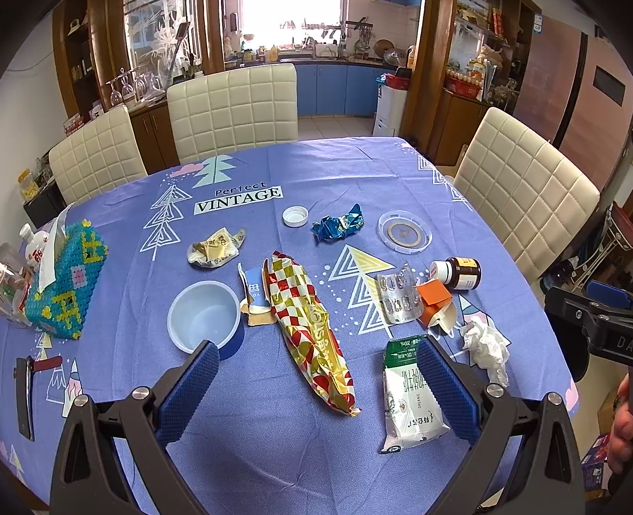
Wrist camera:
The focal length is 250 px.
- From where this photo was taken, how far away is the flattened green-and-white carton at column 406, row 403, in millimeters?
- 201 mm
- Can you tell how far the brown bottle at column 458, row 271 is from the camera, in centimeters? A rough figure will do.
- 29 cm
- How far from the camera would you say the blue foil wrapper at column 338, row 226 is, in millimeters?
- 359 mm
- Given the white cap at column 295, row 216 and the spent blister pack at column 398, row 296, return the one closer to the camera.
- the spent blister pack
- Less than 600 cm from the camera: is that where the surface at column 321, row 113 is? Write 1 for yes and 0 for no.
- 1
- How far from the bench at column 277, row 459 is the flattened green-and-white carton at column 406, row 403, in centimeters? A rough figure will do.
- 14 cm
